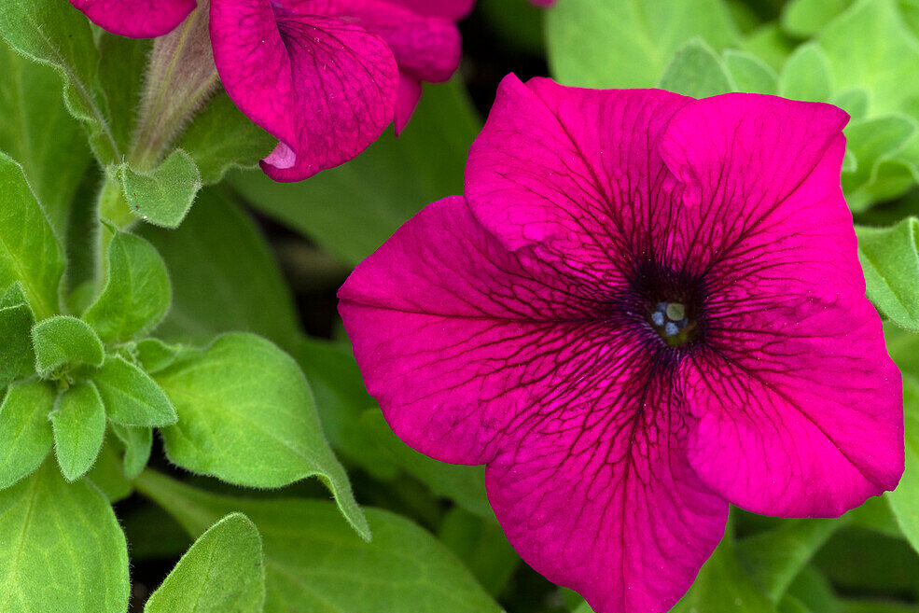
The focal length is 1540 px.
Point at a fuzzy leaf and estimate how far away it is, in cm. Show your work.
Position in the image: (249, 419)
Edge pixels: (175, 361), (368, 532)
Span in pixels = sqrt((368 - 175)^2 + (532 - 361)^2) = 258 px
Physical span: about 3.3 cm
Distance from the camera = focal length * physical span / span in pixels = 1540 * 3.3 / 258 = 19.7 cm
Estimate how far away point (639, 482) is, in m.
0.19
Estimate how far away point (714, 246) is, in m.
0.19
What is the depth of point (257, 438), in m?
0.19
